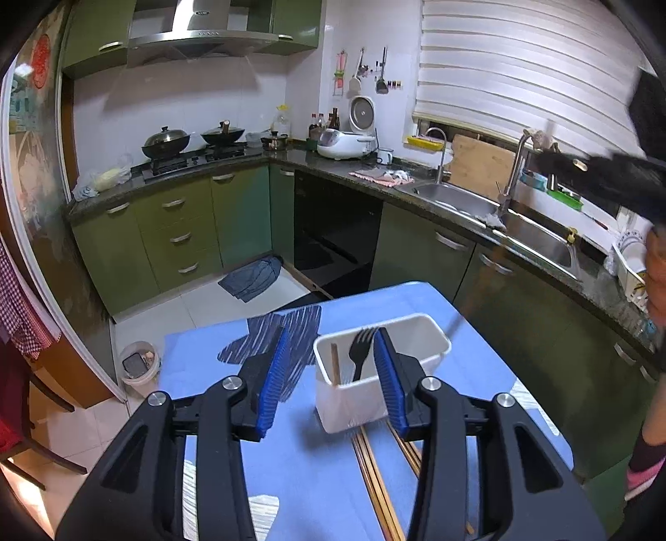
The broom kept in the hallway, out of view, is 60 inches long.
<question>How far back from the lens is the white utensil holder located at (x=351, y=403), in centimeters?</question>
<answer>about 24.0 cm</answer>
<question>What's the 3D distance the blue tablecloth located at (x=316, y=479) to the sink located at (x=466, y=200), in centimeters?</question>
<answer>about 112.3 cm</answer>
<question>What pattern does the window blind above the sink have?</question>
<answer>The window blind has horizontal white bands.</answer>
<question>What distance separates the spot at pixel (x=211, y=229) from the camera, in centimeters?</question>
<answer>about 144.3 cm</answer>
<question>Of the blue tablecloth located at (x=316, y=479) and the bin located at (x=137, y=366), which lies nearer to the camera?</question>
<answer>the blue tablecloth</answer>
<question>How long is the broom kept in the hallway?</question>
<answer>The broom is 60 inches long.</answer>
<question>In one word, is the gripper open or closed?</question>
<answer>Open</answer>
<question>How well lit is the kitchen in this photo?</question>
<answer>The kitchen is brightly lit, and most things in it are easy to see.</answer>
